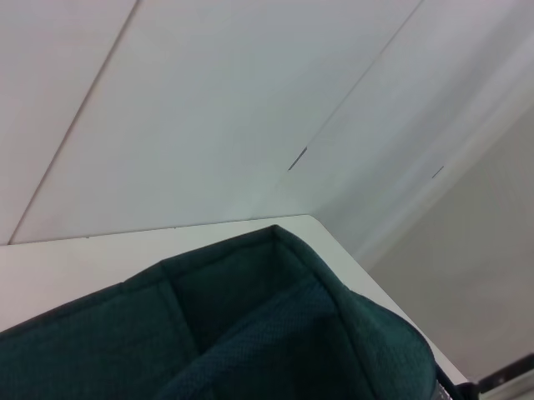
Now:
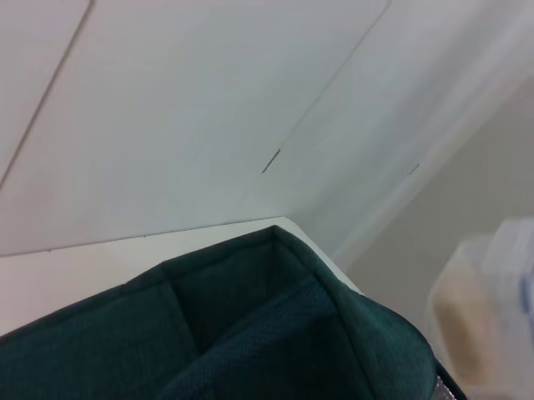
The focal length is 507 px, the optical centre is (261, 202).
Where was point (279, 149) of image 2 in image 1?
[305, 147]
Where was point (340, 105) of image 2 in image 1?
[366, 104]
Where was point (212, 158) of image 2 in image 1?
[240, 156]
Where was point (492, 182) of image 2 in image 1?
[519, 183]
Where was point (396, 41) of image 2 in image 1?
[423, 41]
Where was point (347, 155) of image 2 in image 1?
[372, 154]
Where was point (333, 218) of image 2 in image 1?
[357, 217]
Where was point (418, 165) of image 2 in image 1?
[443, 165]
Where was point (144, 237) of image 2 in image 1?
[174, 231]
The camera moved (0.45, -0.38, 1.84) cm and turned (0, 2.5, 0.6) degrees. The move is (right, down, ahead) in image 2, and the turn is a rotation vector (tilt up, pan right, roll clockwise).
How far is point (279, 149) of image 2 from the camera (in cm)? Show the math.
Match in image 1: (305, 147)
Lens distortion: small
With the camera's turn undone = (305, 147) rotated by (0, -2.5, -0.6) degrees = (282, 147)
Shift in x = 282 - 279 = 3 px, too small to triangulate
Estimated depth ≈ 70.9 cm
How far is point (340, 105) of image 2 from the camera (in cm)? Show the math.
Match in image 1: (366, 104)
Lens distortion: small
With the camera's turn undone = (366, 104) rotated by (0, -2.5, -0.6) degrees = (342, 104)
Shift in x = 342 - 340 = 2 px, too small to triangulate
Estimated depth ≈ 73.8 cm
